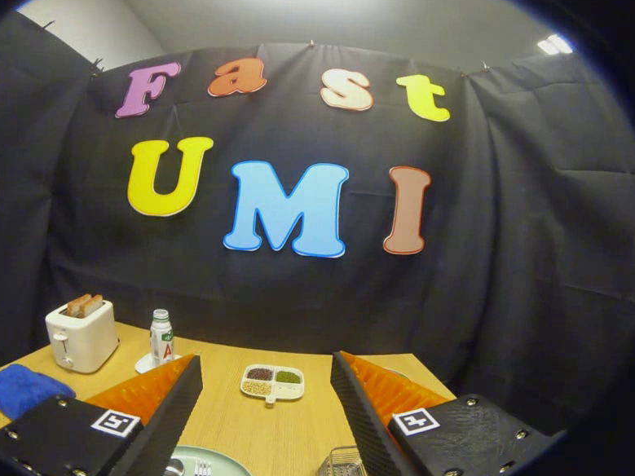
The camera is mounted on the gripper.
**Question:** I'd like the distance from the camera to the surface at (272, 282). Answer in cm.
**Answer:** About 74.9 centimetres.

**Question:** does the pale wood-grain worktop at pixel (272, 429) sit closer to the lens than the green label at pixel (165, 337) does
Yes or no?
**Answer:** Yes.

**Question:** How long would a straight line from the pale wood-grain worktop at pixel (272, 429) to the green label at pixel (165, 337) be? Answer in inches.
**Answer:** About 13.1 inches.

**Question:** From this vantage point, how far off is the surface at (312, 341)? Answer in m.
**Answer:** About 0.761 metres.

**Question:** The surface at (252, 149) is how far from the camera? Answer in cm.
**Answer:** About 74.2 centimetres.

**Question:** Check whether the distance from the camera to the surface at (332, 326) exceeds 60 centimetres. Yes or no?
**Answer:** Yes.

